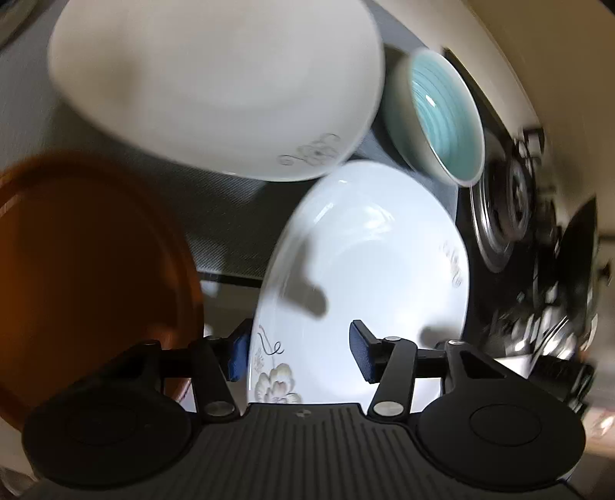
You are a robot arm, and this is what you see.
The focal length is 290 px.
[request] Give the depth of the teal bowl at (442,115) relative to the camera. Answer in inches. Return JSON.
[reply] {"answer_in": 9.2}
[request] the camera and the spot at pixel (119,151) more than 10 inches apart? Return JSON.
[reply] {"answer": false}
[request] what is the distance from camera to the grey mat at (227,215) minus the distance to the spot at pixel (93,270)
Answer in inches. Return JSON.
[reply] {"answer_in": 1.6}
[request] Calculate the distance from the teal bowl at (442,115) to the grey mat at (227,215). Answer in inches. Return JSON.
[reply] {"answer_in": 8.8}
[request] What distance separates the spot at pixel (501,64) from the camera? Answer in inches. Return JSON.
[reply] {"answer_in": 13.1}
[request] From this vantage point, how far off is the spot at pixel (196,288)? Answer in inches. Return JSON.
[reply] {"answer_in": 5.6}
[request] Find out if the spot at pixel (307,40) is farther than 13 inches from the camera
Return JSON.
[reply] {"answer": false}
